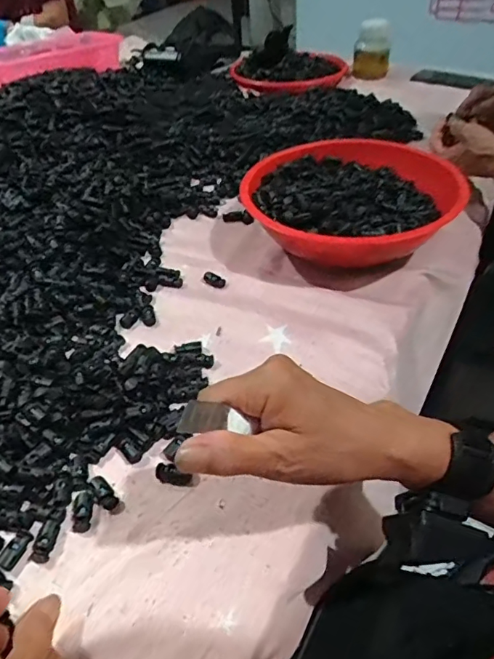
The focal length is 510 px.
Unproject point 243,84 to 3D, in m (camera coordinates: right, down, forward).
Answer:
(-0.006, -0.481, 1.001)

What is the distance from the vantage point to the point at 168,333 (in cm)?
52.0

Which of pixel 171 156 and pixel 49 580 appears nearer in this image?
pixel 49 580

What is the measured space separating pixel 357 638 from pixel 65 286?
16.74 inches

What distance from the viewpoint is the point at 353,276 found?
575 mm

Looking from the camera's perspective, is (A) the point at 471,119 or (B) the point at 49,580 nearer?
(B) the point at 49,580

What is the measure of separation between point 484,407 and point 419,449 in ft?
1.841

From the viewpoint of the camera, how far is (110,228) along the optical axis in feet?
2.014

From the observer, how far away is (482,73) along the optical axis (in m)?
0.996

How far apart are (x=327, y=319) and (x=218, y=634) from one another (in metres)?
0.298

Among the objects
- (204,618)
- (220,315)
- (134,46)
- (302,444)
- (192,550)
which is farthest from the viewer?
(134,46)

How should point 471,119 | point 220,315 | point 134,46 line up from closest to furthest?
point 220,315
point 471,119
point 134,46

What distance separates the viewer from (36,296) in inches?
20.77

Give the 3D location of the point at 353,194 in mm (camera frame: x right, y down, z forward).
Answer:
(121, -153, 576)

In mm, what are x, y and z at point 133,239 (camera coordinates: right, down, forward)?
(-139, -109, 620)

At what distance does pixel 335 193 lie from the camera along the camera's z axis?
0.589 metres

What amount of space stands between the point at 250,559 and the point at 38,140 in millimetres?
632

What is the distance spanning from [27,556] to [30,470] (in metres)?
0.061

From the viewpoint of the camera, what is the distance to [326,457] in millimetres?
285

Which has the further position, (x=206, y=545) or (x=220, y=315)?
(x=220, y=315)

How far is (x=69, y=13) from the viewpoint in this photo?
1.486 meters

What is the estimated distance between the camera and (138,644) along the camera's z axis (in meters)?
0.314

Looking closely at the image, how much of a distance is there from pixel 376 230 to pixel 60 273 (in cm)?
34.3
